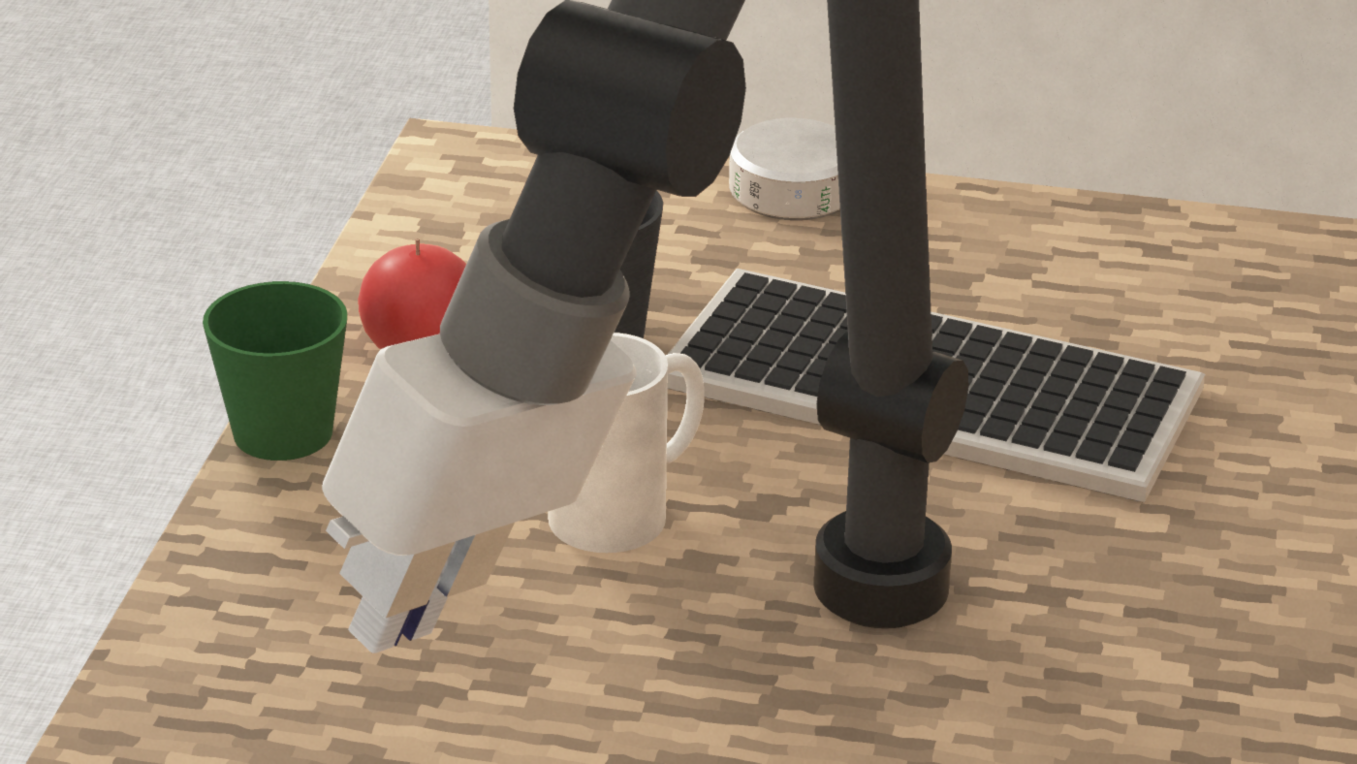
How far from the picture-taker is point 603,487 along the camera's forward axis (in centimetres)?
164.2

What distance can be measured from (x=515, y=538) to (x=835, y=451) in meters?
0.20

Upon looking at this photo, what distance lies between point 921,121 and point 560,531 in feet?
1.17

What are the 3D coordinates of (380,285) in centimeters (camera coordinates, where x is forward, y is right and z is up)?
(179.2, -17.6, 5.7)

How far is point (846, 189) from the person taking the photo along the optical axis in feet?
4.80

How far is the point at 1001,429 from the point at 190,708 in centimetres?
49.6

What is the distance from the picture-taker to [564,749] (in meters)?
1.52

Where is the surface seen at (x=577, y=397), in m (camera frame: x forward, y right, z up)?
(1.092, -0.036, -0.006)

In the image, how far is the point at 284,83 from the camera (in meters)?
3.77

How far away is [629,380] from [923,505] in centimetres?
49.6

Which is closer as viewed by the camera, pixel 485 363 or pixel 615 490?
pixel 485 363

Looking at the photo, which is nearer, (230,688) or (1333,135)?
(230,688)

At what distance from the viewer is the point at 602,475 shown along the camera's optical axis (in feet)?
5.37

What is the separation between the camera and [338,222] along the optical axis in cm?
348.4

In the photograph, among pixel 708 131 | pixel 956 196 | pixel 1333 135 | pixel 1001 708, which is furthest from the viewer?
pixel 1333 135

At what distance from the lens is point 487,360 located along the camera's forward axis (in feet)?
3.51

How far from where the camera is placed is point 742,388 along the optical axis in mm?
1783
